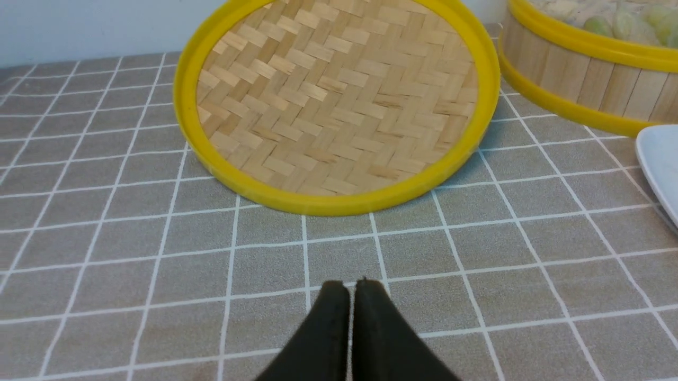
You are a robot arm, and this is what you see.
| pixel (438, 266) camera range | 29.5 centimeters |
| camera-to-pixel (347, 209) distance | 32.8 centimeters |
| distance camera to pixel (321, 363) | 7.8 centimeters |
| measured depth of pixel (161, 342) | 26.2 centimeters |
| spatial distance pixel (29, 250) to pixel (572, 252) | 35.0 centimeters |
